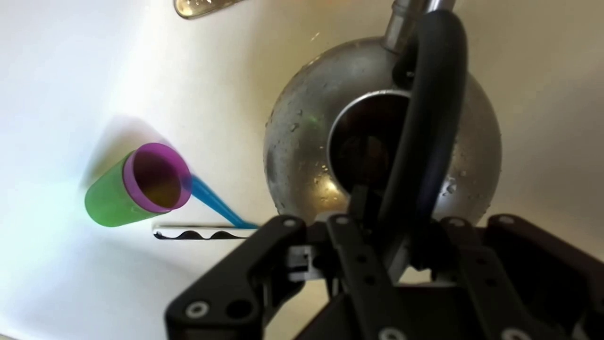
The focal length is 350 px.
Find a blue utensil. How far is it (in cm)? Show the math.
Pixel: (214, 200)
Endpoints: (191, 183), (246, 228)
Span in the image = √((246 − 191)² + (228 − 183)²) = 71 px
Actual span ≈ 9.0 cm
Distance = focal length × actual span / span in the image = 350 × 9.0 / 71 = 44.4 cm
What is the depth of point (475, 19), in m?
0.313
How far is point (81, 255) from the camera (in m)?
0.414
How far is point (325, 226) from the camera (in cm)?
12.3
